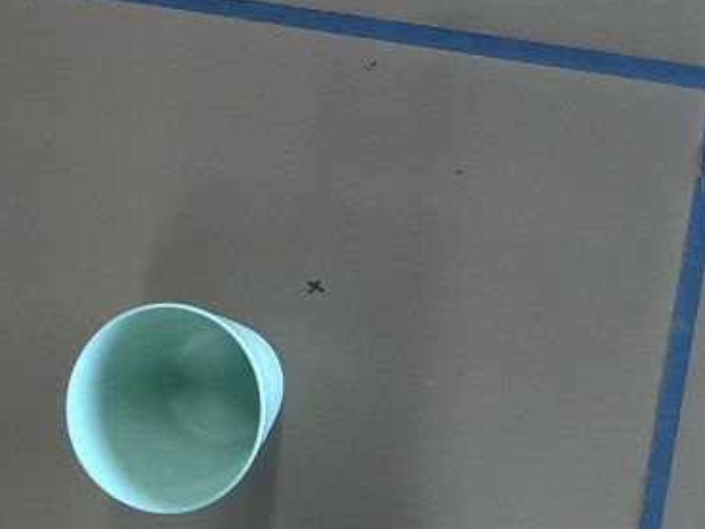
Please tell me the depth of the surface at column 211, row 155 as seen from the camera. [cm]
42 cm
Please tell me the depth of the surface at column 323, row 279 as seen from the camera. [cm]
41 cm
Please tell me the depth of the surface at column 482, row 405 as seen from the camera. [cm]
40 cm
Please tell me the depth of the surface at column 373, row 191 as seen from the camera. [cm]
41 cm
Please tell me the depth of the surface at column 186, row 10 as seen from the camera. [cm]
42 cm
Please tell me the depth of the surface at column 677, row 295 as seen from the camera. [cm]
39 cm
